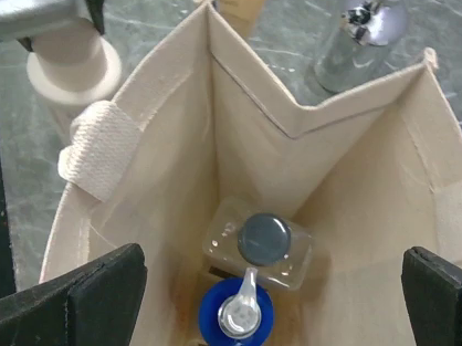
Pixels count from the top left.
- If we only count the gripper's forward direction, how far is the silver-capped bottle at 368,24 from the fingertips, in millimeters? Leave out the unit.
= 314
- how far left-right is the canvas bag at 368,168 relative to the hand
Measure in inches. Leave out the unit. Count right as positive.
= 2.1
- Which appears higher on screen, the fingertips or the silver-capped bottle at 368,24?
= the silver-capped bottle at 368,24
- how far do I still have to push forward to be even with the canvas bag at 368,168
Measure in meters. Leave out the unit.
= 0.115
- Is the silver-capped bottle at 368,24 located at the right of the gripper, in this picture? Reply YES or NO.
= YES
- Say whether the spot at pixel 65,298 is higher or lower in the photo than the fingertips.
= lower
